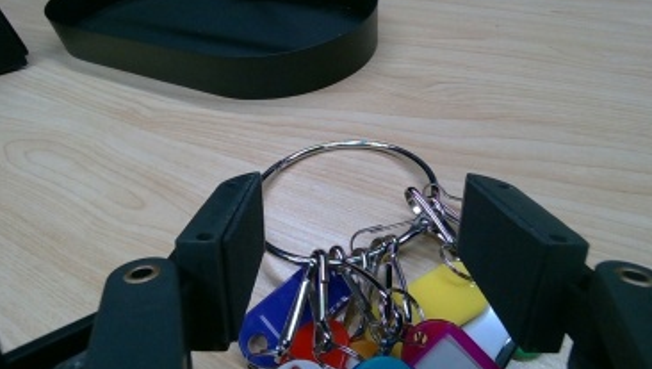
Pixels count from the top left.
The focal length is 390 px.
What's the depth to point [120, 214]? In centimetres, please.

about 19.0 cm

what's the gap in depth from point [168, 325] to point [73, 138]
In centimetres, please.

about 18.5 cm

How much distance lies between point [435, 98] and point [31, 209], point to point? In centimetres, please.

about 23.0 cm

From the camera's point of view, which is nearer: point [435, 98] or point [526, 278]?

point [526, 278]

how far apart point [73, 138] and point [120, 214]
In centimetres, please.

about 8.6 cm

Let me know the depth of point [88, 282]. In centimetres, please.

about 16.4 cm

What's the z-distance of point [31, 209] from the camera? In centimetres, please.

about 19.8 cm

